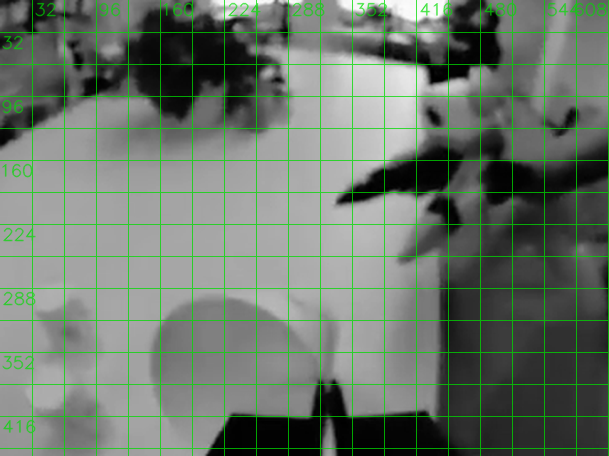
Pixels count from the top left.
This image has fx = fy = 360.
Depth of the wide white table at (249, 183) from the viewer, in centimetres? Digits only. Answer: 63.7
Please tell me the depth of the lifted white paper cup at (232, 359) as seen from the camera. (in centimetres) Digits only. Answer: 11.7
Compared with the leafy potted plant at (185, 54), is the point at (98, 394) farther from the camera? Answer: No.
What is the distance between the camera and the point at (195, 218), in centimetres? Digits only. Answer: 54.7
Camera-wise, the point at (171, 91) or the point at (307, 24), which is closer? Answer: point at (171, 91)
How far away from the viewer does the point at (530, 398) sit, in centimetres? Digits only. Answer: 27.6
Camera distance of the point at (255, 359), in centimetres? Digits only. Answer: 11.5
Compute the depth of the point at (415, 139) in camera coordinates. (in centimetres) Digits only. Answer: 85.5
